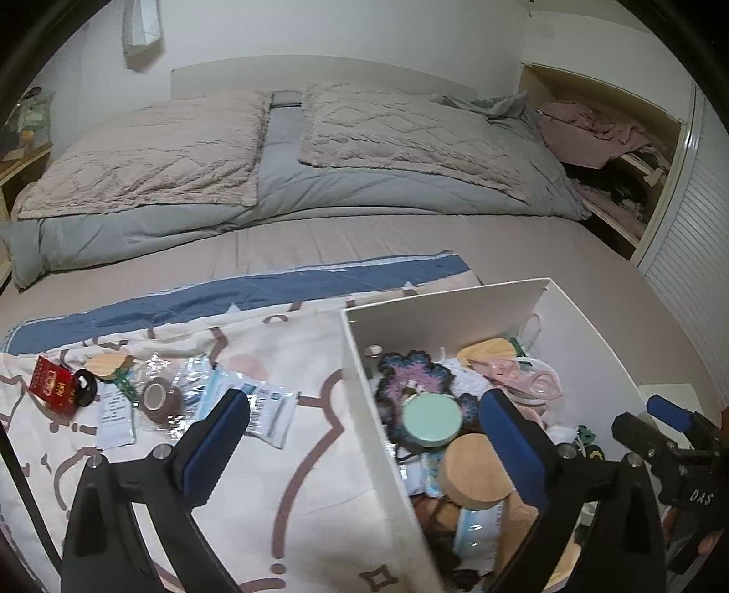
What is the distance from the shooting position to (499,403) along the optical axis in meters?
0.091

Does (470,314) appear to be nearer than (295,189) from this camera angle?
Yes

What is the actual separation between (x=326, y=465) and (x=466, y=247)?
1.641ft

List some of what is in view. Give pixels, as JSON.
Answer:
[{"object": "packets", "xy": [254, 406]}]

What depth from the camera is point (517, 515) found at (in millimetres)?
139

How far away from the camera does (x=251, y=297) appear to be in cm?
35.8

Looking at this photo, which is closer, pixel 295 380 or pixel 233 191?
pixel 295 380

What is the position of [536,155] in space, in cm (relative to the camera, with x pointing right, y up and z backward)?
(66.0, 59.4, -77.5)

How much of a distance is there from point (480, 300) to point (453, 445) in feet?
0.491

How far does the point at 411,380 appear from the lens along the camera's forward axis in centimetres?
24.9

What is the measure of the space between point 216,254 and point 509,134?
106.9cm

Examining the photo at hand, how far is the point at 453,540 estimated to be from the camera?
14.7 centimetres

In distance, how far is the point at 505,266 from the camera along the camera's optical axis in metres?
0.525

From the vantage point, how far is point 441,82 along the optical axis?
767mm

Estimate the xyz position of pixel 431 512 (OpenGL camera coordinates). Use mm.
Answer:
(54, -154, -173)

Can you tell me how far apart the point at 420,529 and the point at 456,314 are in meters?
0.209

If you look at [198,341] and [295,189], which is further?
[295,189]

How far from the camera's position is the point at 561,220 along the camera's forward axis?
2.488ft
